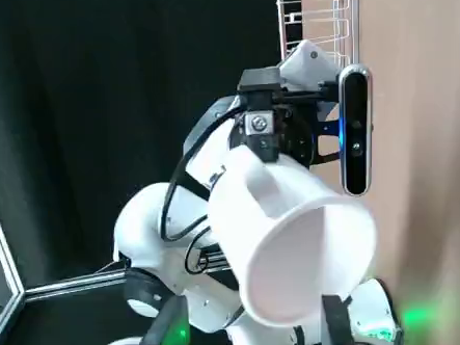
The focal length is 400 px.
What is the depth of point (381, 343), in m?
0.985
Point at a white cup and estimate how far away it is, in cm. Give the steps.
Position in the image: (298, 240)
Endpoints: (210, 199), (352, 288)
Span in pixels = √((352 − 210)² + (288 − 199)²) = 168 px
True span ≈ 14.4 cm
Depth = focal length × true span / span in pixels = 400 × 14.4 / 168 = 34.3 cm
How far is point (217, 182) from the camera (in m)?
0.366
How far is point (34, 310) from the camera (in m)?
1.454
